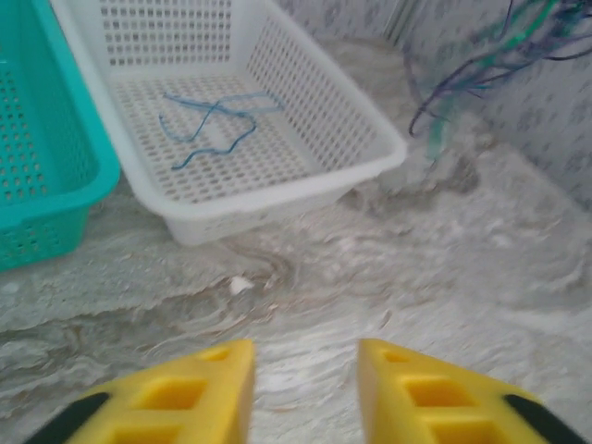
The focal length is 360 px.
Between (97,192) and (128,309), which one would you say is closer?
(97,192)

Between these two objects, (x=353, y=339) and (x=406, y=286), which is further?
(x=406, y=286)

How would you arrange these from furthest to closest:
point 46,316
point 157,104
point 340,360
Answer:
1. point 157,104
2. point 340,360
3. point 46,316

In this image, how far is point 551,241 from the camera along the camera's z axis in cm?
52.0

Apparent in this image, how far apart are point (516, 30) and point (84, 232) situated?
0.770 meters

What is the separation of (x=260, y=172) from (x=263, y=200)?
163 mm

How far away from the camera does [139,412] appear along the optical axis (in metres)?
0.059

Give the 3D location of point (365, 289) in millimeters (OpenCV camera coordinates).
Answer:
(67, 69, 375)

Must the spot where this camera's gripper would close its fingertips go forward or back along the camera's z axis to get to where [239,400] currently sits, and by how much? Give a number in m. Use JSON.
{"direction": "back", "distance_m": 0.017}

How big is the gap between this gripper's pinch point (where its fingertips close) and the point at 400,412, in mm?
37

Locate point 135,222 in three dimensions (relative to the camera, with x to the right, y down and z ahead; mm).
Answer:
(-158, 0, 346)

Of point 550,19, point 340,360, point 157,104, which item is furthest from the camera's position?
point 550,19

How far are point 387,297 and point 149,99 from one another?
14.41 inches

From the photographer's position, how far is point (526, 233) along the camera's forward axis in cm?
51.3

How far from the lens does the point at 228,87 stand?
1.668 ft

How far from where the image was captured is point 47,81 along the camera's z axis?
1.104 ft

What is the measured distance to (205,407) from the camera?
0.199ft

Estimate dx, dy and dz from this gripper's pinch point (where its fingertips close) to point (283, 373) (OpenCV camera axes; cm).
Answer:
(-1.5, 9.0, 20.7)

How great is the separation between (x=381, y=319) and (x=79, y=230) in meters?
0.279

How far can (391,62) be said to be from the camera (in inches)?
28.97

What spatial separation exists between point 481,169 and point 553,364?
31.0 centimetres

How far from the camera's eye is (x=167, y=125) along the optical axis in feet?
1.403

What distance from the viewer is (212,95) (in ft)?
1.594

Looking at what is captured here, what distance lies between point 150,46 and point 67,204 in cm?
32.5

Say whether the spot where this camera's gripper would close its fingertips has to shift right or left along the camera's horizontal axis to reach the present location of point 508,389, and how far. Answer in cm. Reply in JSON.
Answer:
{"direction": "right", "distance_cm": 3.7}

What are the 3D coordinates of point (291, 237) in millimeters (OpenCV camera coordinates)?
(-9, 16, 389)

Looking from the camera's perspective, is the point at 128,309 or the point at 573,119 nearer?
the point at 128,309
